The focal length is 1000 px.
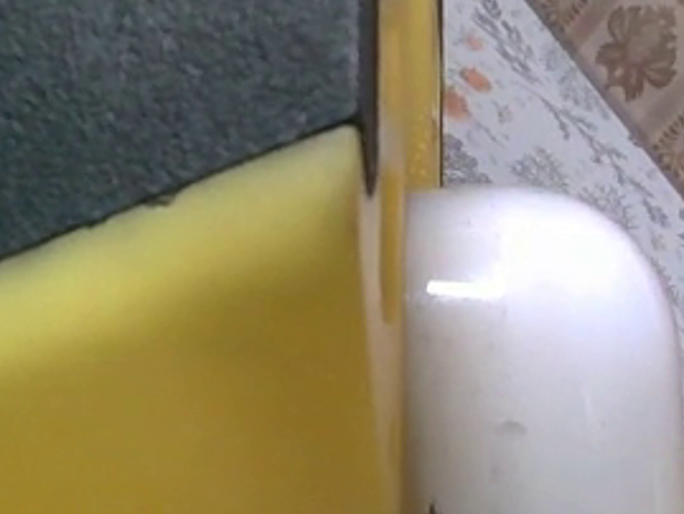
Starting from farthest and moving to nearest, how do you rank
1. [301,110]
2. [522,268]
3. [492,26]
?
[492,26] > [522,268] > [301,110]

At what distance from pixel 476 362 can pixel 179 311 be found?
0.97 inches

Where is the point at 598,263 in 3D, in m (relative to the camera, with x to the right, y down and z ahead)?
(0.019, 0.000, 0.073)

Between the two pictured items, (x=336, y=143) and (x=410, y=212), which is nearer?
(x=336, y=143)

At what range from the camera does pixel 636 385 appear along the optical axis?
7.1cm

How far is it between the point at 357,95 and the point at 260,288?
1.1cm

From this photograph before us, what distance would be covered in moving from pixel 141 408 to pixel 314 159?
0.018 meters

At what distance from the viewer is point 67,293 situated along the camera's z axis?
5.3 cm

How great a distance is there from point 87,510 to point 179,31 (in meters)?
0.030

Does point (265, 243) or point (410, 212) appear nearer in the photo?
point (265, 243)

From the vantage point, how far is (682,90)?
25.87 inches

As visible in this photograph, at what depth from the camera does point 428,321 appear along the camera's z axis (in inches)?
2.77

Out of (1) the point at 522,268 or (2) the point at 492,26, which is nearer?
(1) the point at 522,268

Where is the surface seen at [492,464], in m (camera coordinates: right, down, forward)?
(0.010, 0.014, 0.069)

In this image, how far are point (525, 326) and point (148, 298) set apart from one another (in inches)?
1.14

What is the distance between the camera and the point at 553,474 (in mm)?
69

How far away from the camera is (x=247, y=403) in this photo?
0.191ft

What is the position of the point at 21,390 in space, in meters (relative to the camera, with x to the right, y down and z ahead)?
(-0.017, 0.007, 0.056)

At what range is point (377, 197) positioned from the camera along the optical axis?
0.184 ft

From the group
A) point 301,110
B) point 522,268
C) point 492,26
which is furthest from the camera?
point 492,26

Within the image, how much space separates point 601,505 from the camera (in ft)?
0.229

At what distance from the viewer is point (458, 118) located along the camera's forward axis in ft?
1.855

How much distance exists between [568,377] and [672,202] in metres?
0.579
